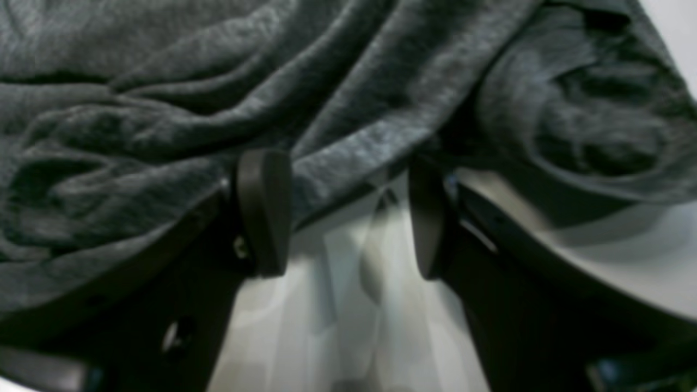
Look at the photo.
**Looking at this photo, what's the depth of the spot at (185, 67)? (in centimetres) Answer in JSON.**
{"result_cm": 13.8}

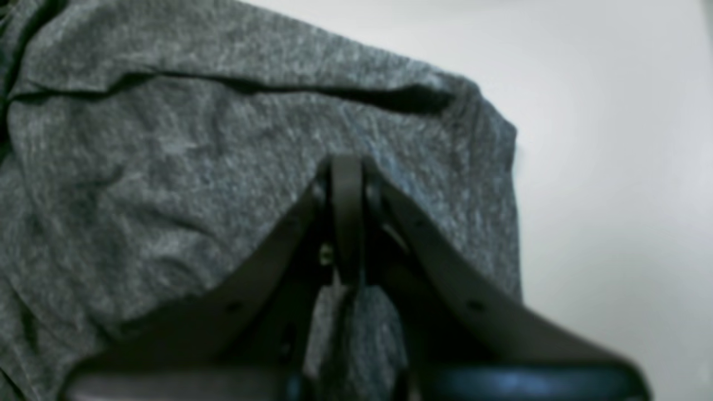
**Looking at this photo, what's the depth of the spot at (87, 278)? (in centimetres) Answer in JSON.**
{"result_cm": 12.2}

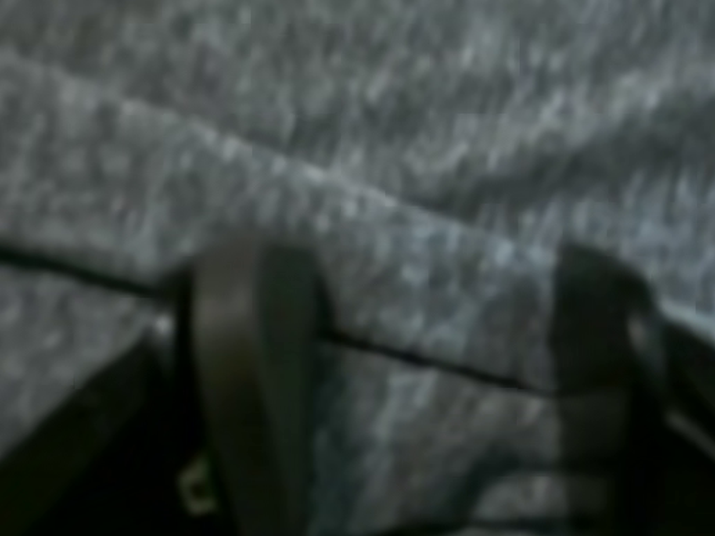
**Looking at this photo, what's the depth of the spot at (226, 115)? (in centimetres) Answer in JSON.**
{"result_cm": 12.7}

